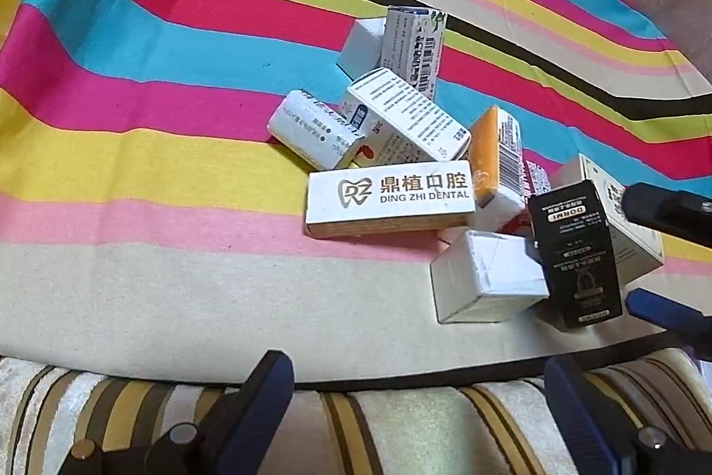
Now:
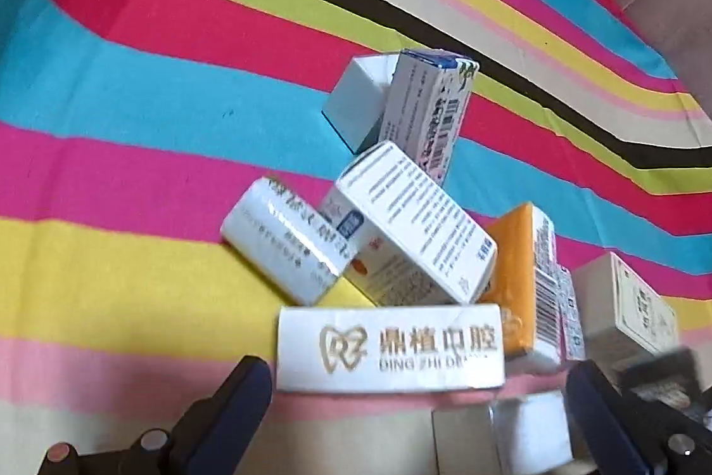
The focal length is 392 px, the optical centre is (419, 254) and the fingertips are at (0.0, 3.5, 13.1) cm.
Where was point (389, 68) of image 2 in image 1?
[382, 23]
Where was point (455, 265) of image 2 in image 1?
[435, 139]
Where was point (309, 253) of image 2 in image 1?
[330, 131]
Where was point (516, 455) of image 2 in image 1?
[495, 276]
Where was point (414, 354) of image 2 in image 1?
[405, 191]
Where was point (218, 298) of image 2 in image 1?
[265, 174]
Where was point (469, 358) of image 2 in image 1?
[446, 193]
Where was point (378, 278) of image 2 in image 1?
[382, 157]
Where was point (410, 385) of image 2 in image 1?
[404, 211]
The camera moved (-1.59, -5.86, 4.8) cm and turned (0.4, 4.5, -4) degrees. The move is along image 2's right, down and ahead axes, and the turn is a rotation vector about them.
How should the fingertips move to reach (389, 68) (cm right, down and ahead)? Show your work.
Same point in image 1: (382, 23)
Lens distortion: too large to triangulate
Depth ~ 17.0 cm
Right of the camera ~ -1.4 cm
Down from the camera ~ -8.8 cm
From the fingertips = (right, down, depth) - fingertips = (-1.4, -8.8, 17.0) - (0.0, 3.5, 13.1) = (-1.4, -12.3, 3.9) cm
Between the fingers? no
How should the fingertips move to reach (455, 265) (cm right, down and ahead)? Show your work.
Same point in image 1: (435, 139)
Lens distortion: small
Without the rotation = (435, 139) rotated by (-0.4, -4.5, 4) degrees = (412, 142)
Parallax in y = 142 - 265 = -123 px
Pixels from centre = 142 - 254 = -112 px
Depth = (focal length * move down - pixels from centre * move ahead) / parallax = (392 * (-5.86) - (-112) * 4.8) / (-123) = (-2297.12 - (-537.6)) / (-123) = -1759.52 / (-123) = 14.3 cm
Right of the camera = (x - centre x) * depth / focal length = (455 - 419) * 14.3 / 392 = 1.3 cm
Down from the camera = (y - centre y) * depth / focal length = (265 - 254) * 14.3 / 392 = 0.4 cm
From the fingertips = (right, down, depth) - fingertips = (1.3, 0.4, 14.3) - (0.0, 3.5, 13.1) = (1.3, -3.1, 1.2) cm
Between the fingers? no
